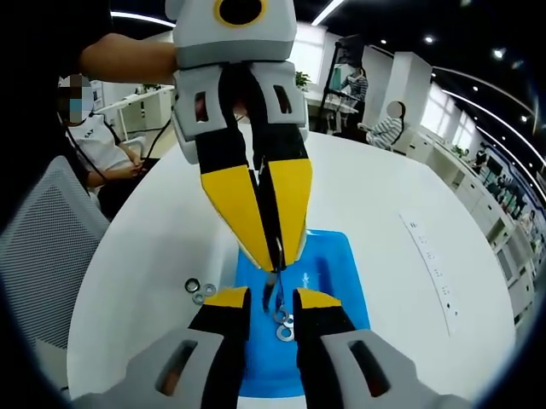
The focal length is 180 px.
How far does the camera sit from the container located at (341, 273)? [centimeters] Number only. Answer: 18.5
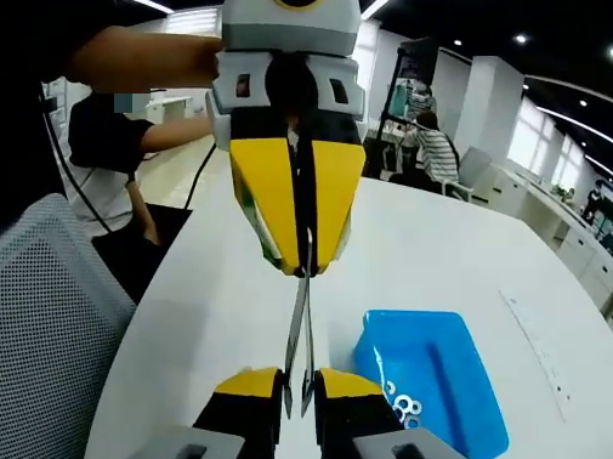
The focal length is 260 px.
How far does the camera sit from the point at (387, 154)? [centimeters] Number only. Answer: 224.7
